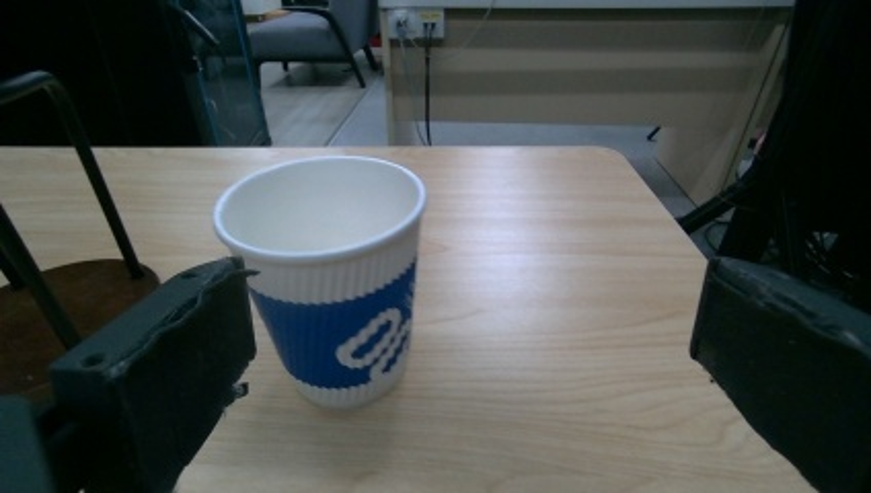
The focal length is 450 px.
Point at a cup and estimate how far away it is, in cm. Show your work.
Position in the image: (319, 218)
Endpoints: (295, 162), (402, 370)
Apparent span = sqrt((402 - 295)^2 + (370 - 162)^2) = 234 px
True span: about 10.5 cm
Distance = focal length * true span / apparent span = 450 * 10.5 / 234 = 20.2 cm
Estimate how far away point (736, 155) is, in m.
1.51
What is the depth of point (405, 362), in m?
0.21
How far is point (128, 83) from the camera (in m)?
1.24
